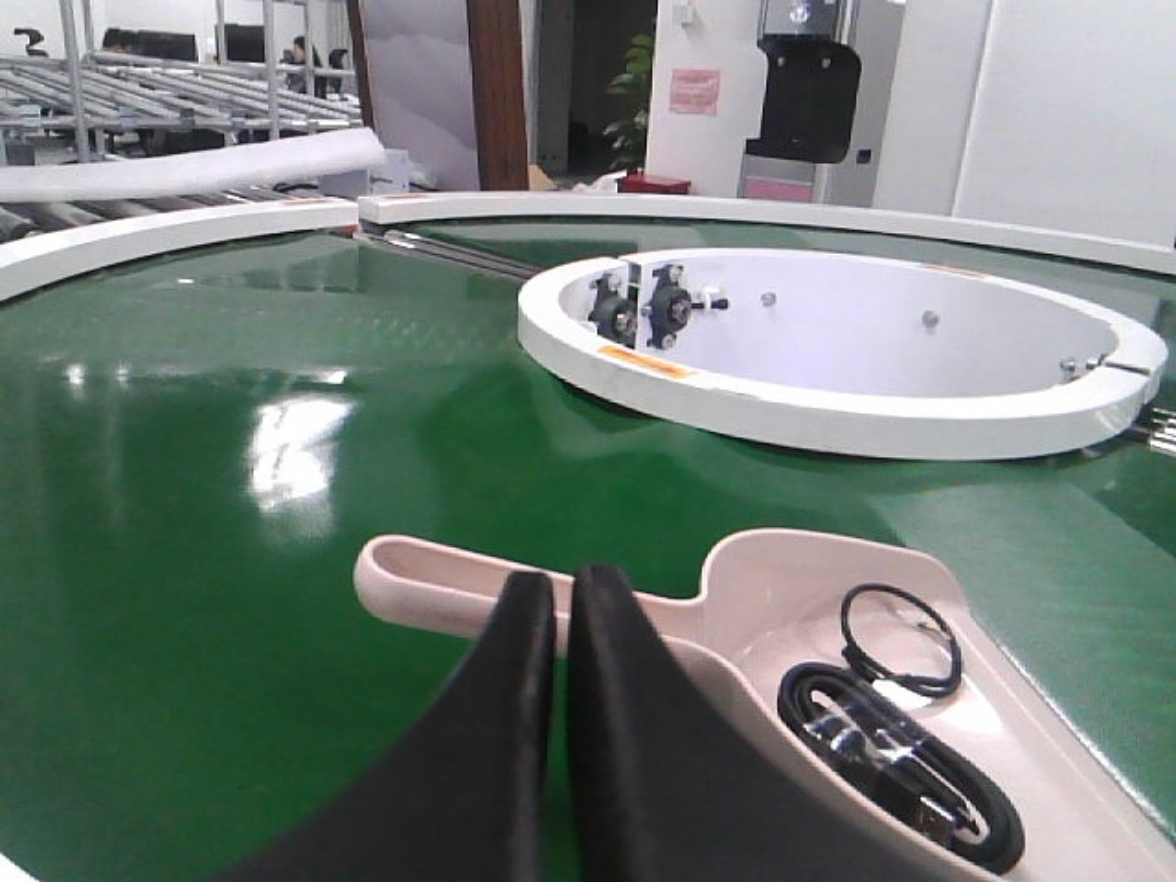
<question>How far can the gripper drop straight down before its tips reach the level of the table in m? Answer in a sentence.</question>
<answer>The drop is 0.175 meters.</answer>
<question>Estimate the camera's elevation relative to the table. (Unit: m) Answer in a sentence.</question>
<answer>It's 0.245 meters up.</answer>
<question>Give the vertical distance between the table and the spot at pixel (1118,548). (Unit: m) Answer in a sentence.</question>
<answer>It's 0.000 meters up.</answer>
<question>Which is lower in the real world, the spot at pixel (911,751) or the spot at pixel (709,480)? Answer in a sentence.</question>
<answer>The spot at pixel (709,480) is lower.</answer>
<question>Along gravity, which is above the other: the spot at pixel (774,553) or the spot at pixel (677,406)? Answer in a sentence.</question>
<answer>The spot at pixel (774,553) is higher.</answer>
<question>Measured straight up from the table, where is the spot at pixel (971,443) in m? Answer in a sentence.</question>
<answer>It's 0.018 meters up.</answer>
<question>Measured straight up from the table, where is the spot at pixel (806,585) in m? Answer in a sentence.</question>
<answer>It's 0.024 meters up.</answer>
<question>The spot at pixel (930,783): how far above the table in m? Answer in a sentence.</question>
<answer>Its height is 0.024 meters.</answer>
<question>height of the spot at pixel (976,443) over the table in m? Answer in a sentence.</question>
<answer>It's 0.018 meters up.</answer>
